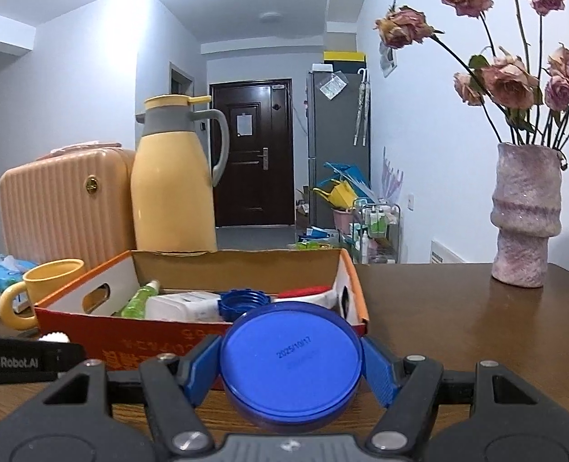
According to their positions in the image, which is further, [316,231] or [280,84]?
[280,84]

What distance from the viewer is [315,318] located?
145mm

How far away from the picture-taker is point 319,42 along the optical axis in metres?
4.06

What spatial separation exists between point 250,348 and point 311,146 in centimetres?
297.6

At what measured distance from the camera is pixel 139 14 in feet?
7.77

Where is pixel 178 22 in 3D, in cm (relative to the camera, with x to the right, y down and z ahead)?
(-123.3, -245.8, 327.7)

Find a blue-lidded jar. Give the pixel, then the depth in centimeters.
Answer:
(289, 364), 12.6 centimeters

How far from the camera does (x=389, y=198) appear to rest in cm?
228.0

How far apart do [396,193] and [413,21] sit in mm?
1866

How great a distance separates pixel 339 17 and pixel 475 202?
3.03 m

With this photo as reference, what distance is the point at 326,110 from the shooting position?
2.90 metres

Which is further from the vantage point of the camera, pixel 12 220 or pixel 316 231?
pixel 316 231

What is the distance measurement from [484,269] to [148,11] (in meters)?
3.35

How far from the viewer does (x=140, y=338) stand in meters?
0.26

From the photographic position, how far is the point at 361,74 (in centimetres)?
280.9

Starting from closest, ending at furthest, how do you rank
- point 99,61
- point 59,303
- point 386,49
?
point 59,303, point 386,49, point 99,61

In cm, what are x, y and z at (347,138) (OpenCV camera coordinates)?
(55.8, -84.3, 293.7)

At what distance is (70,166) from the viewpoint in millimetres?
478
